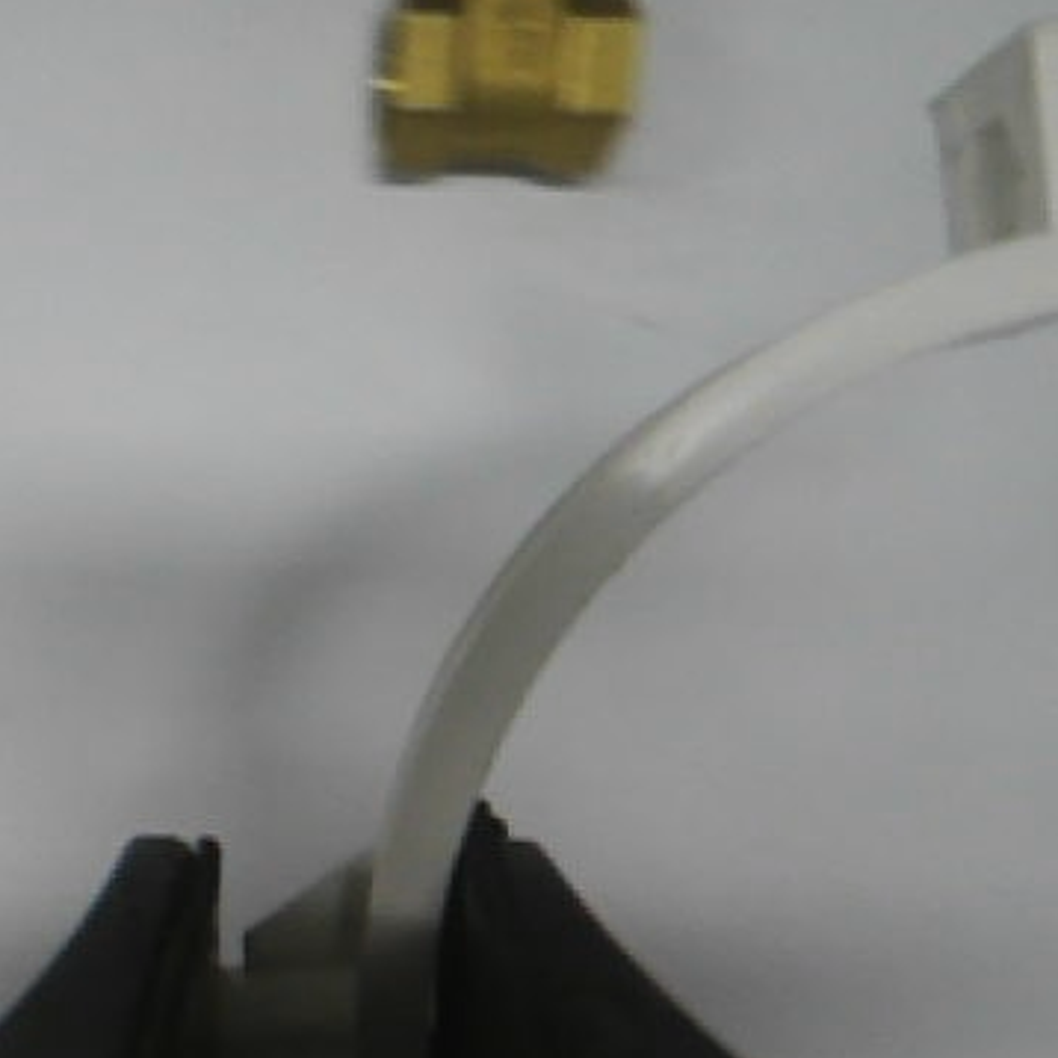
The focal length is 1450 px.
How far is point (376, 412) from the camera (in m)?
0.220
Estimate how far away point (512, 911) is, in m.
0.105
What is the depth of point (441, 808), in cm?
11.5
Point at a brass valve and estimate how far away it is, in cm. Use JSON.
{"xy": [512, 57], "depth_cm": 20.3}
